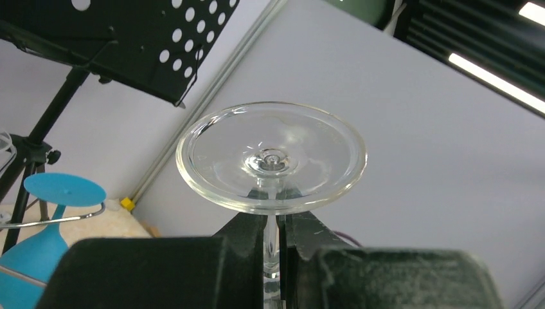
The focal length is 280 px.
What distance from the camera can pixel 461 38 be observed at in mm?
2341

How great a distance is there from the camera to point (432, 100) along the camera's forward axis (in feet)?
2.46

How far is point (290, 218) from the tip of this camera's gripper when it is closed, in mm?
51

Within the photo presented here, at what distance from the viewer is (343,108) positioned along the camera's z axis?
82.2 cm

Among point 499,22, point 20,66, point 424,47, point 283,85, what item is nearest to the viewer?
point 20,66

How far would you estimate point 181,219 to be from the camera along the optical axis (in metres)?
0.94

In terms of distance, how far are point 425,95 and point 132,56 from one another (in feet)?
2.34

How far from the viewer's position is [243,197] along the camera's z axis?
0.10 m

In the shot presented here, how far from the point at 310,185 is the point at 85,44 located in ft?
1.28

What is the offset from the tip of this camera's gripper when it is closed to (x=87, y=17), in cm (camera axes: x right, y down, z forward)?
(-23.5, -18.9, 19.1)

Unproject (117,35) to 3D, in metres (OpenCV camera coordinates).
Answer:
(-0.227, -0.169, 0.390)

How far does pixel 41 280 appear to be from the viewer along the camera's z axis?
0.954 ft

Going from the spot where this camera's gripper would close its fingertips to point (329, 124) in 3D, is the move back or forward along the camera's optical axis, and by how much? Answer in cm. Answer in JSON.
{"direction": "back", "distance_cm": 3.3}

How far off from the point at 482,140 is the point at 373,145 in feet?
0.89

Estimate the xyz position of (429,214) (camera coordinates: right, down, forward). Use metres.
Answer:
(0.403, 0.157, 0.727)

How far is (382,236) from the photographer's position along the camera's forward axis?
2.477ft

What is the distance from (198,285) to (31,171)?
1.769ft

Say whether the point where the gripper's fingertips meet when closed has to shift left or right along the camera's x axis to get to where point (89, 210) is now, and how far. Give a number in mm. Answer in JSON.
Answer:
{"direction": "left", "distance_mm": 237}

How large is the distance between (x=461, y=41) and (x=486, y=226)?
2299 millimetres

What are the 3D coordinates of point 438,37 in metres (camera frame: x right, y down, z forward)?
(1.472, -1.063, 2.502)

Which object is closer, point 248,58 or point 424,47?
point 248,58

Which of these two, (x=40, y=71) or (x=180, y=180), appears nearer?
(x=40, y=71)

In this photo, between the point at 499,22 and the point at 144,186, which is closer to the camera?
the point at 144,186

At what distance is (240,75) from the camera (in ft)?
3.06

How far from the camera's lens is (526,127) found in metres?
0.68

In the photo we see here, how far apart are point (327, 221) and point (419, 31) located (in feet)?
8.36

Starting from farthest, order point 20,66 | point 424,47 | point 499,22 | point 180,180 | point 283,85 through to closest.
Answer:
point 424,47 > point 499,22 > point 180,180 > point 283,85 > point 20,66
